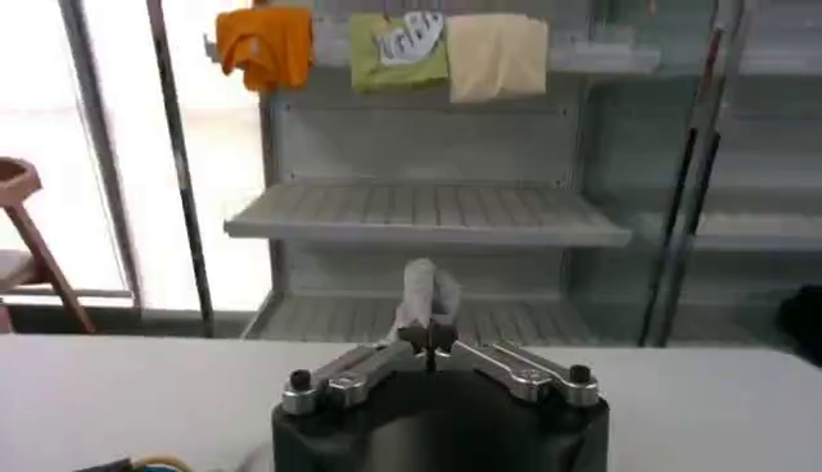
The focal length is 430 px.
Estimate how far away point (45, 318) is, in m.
1.829
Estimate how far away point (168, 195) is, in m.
1.565
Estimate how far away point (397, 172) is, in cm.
128.0
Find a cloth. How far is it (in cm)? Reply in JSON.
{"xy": [497, 42], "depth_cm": 80.8}
